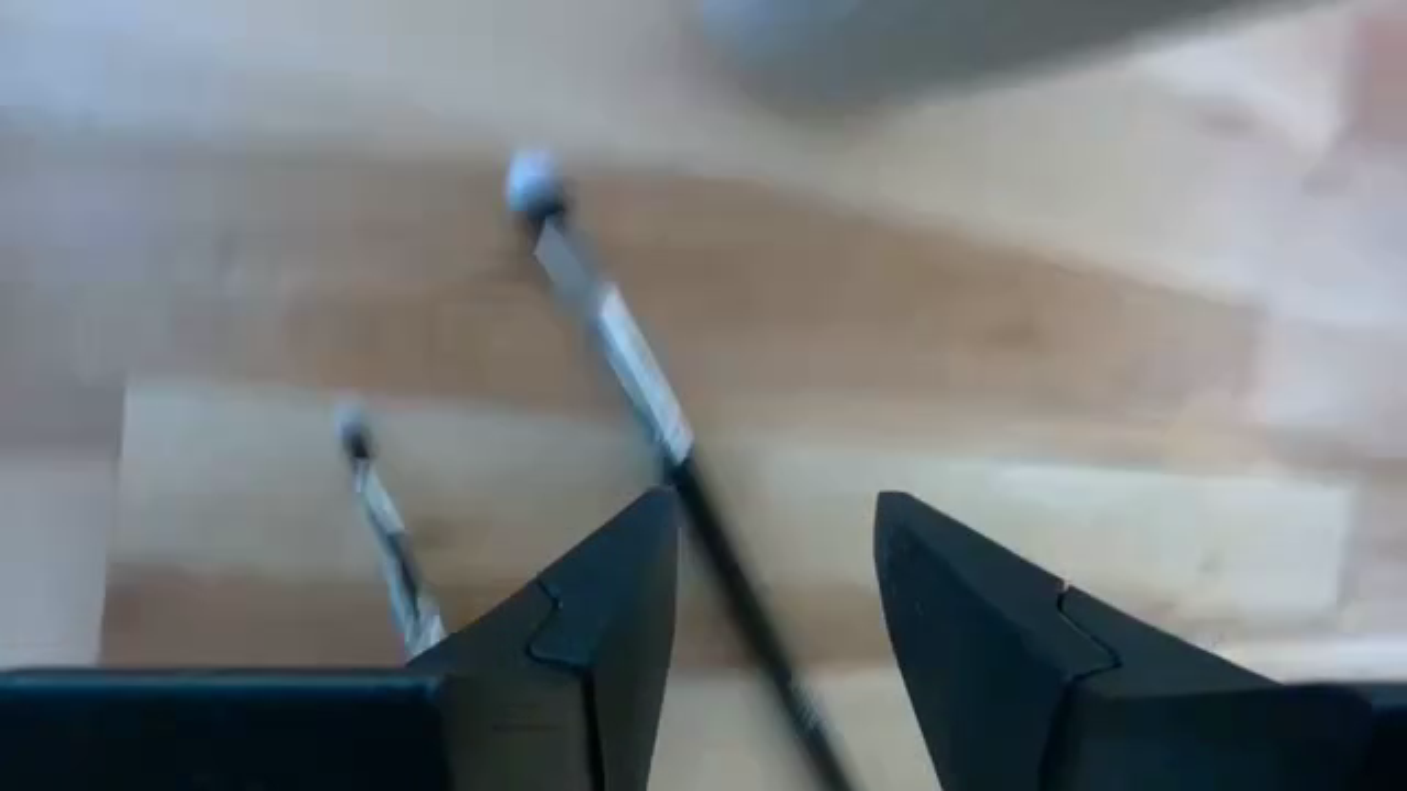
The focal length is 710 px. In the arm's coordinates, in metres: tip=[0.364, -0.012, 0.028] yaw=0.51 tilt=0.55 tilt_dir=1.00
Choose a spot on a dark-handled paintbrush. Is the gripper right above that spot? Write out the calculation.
Dark-handled paintbrush: pixel (638, 396)
Spot straight below the gripper: (718, 501)
Offset right in the picture ≈ -0.014 m
Offset up in the picture ≈ 0.019 m
Picture right, in the arm's axes = (cos(yaw), sin(yaw)) = (cos(0.51), sin(0.51)) = (0.873, 0.488)
Picture up, in the arm's axes = (-sin(yaw), cos(yaw)) = (-0.488, 0.873)
Move = offset right × picture right + offset up × picture up = -0.014 × (0.873, 0.488) + 0.019 × (-0.488, 0.873) = (-0.021, 0.010) m
New position = tip + move = (0.364, -0.012) + (-0.021, 0.010) = (0.343, -0.002) m
Length of the move = √((-0.021)² + 0.010²) = 0.023 m
Lined up (within 0.02 m)? 0.023 ≥ 0.02, so no
